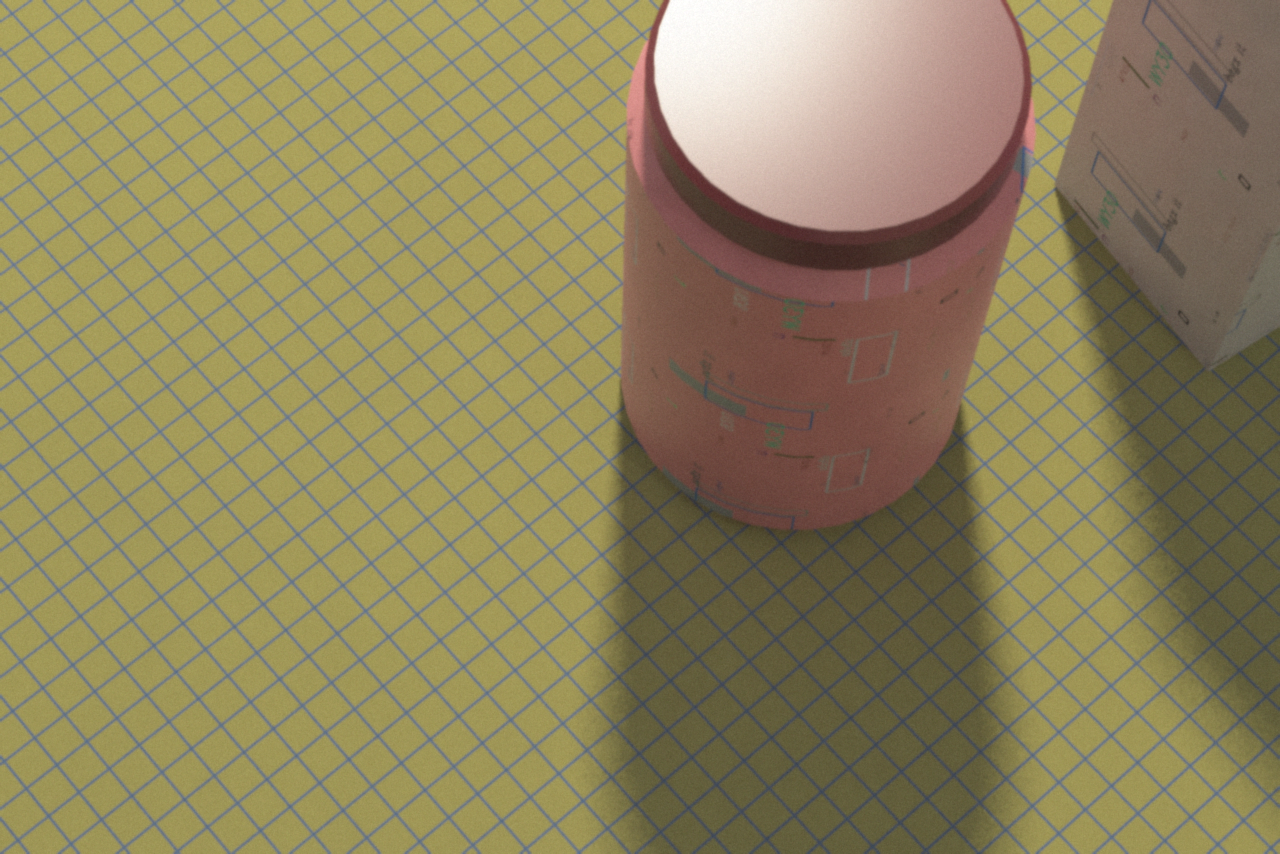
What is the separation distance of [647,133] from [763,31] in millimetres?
32

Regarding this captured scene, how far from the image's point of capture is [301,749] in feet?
2.10

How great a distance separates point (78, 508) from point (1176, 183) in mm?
277

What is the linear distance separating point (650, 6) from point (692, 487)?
0.14 metres

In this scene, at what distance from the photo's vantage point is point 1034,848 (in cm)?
63.3

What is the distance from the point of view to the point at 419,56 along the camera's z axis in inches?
28.26

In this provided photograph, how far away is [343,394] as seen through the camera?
0.68 m

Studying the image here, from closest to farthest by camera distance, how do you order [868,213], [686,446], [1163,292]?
[868,213], [686,446], [1163,292]

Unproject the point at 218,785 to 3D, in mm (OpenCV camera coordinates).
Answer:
(-99, 84, 636)

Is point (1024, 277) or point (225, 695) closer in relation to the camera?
point (225, 695)

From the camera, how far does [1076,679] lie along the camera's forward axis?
650 millimetres

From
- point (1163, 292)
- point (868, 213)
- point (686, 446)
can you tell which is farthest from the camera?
point (1163, 292)

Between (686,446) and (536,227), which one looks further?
(536,227)

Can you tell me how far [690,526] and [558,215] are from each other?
9.2 cm

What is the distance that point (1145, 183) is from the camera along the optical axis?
2.162ft

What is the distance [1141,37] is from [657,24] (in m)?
0.13

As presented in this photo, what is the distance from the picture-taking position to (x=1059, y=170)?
0.70 metres

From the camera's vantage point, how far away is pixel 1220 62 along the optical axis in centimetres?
59.7

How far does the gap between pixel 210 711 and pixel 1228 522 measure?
9.91 inches

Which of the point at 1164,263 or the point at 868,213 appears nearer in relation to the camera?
the point at 868,213

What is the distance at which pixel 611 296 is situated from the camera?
690mm

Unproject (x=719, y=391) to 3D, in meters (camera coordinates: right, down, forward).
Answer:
(0.018, -0.008, 0.599)

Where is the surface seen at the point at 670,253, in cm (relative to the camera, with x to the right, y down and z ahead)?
(0.6, -3.6, 56.1)
